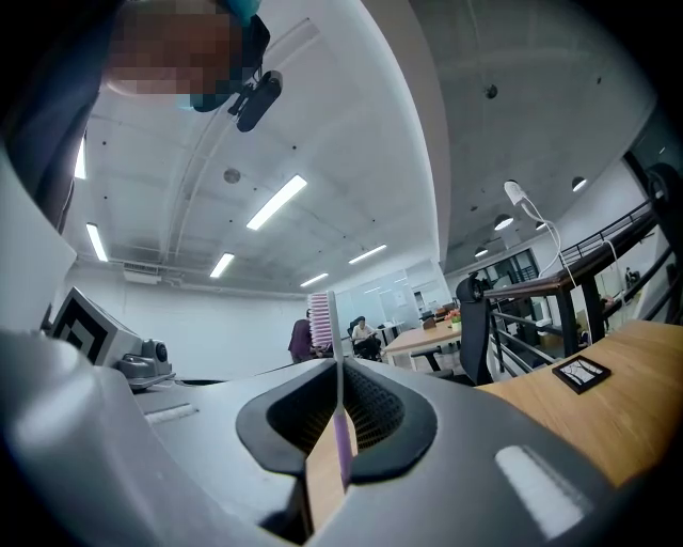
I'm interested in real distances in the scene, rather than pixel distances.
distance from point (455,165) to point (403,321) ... 4.077 meters
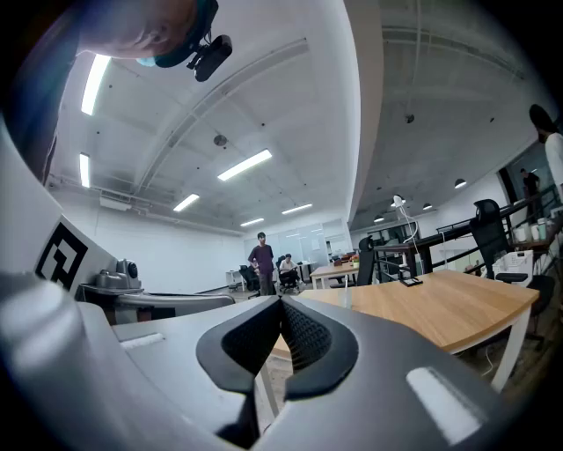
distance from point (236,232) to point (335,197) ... 4.721 meters
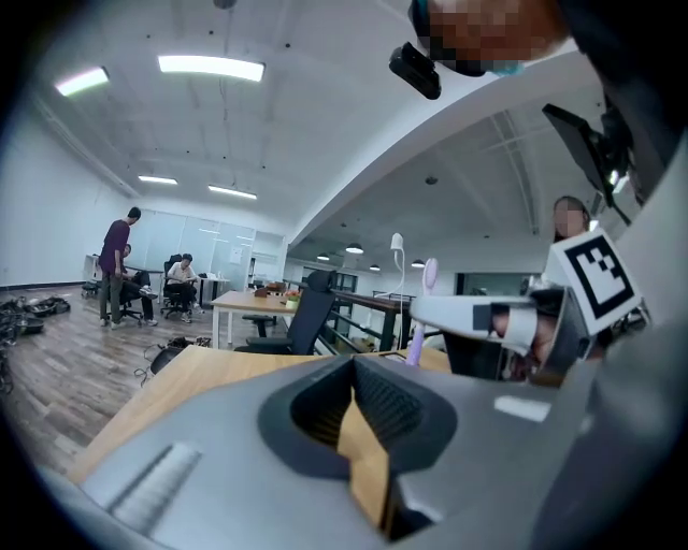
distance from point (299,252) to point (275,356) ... 5.635 meters
